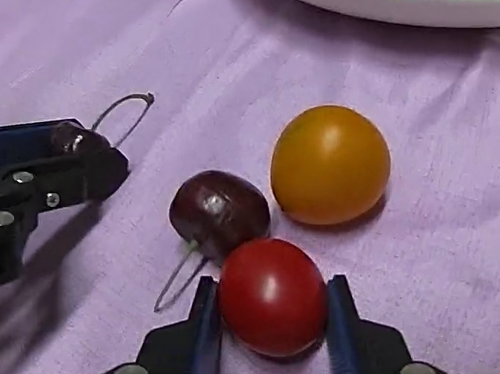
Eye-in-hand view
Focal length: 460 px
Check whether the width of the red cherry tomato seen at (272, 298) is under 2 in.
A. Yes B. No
A
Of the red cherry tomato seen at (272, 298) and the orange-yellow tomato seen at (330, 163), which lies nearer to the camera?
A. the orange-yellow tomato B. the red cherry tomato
B
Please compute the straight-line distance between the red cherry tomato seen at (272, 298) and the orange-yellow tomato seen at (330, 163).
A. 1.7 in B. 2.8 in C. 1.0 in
A
